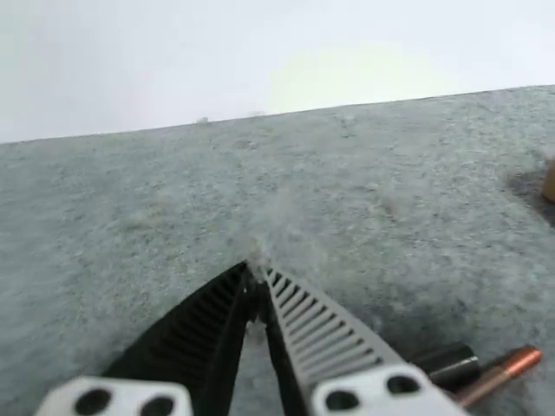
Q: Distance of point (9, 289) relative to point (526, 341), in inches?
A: 12.5 in.
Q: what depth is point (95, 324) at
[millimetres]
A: 235 mm.
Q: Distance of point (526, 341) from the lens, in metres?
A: 0.215 m.
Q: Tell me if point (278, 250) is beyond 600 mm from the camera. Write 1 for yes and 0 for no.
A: 0
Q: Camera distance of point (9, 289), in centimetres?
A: 25.9 cm.
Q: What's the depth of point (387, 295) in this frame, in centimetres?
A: 24.2 cm.
